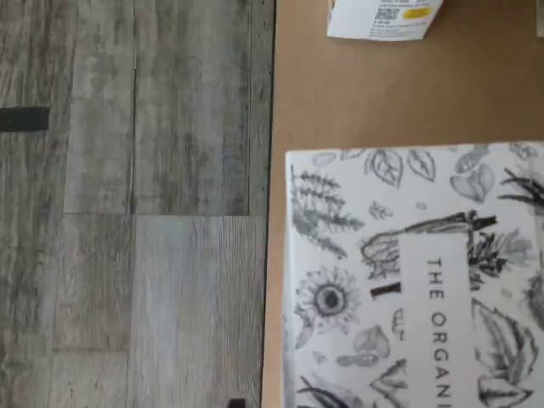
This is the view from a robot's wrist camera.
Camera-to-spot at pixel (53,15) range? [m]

0.398 m

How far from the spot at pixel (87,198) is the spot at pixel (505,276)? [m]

0.327 m

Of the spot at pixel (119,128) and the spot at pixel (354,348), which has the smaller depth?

The spot at pixel (354,348)

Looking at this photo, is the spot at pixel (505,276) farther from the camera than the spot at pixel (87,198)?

No

